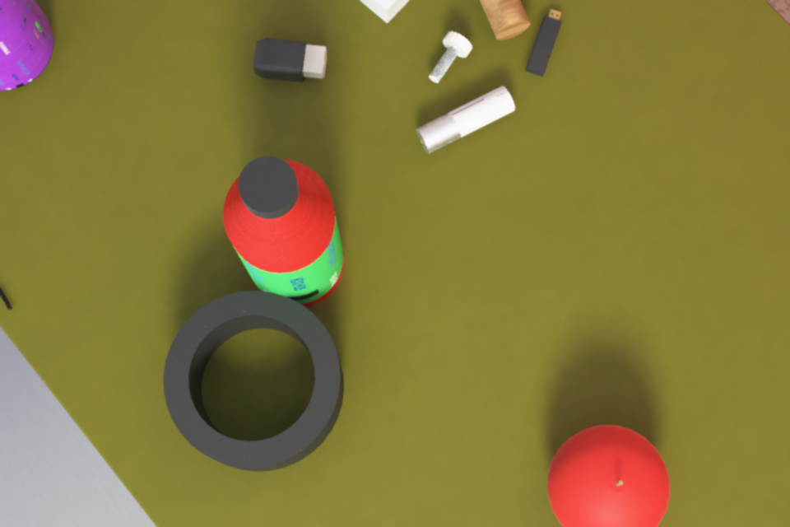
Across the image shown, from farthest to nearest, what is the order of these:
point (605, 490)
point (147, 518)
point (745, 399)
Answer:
point (147, 518), point (745, 399), point (605, 490)

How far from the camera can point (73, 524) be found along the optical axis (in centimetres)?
149.8

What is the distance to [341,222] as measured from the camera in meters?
0.799

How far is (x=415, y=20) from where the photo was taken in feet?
2.723

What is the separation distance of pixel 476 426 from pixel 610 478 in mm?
104

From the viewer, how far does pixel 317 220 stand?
2.151ft

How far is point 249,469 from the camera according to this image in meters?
0.748

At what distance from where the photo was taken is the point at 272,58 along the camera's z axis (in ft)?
2.635

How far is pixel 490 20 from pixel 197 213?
23.3 centimetres

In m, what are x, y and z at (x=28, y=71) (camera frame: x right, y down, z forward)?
(-0.243, -0.127, 0.804)

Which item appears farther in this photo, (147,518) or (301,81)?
(147,518)

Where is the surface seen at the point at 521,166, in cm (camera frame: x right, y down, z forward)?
(8.4, -6.4, 80.7)

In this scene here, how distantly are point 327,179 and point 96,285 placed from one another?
166 mm

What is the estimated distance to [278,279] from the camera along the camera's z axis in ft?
2.291

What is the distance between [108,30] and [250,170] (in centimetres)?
26.8

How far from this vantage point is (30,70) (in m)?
0.805

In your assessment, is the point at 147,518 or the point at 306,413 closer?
the point at 306,413
